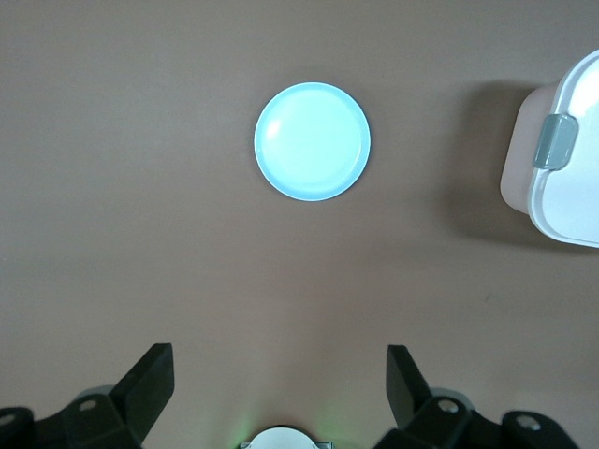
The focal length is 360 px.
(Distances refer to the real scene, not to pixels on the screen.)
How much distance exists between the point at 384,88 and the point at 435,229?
250mm

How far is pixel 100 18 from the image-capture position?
568mm

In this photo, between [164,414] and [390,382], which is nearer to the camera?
[390,382]

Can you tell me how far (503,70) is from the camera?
1.848 ft

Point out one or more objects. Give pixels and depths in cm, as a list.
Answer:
- box (562, 178): 44.4 cm

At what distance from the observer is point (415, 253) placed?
63.3cm

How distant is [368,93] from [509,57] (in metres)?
0.22

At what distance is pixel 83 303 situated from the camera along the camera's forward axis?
676 millimetres

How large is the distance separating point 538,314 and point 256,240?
20.62 inches

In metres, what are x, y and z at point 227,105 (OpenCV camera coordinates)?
(-0.122, -0.201, 0.590)

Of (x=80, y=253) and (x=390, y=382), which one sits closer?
(x=390, y=382)

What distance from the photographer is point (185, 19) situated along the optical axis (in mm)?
564

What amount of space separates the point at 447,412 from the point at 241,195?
551 millimetres

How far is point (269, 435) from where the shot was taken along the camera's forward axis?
0.70 metres

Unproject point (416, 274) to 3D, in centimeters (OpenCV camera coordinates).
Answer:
(20.1, 8.1, 64.1)

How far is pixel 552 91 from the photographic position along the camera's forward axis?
467 mm

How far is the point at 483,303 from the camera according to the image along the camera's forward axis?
0.65 metres

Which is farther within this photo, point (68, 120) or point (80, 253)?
point (80, 253)
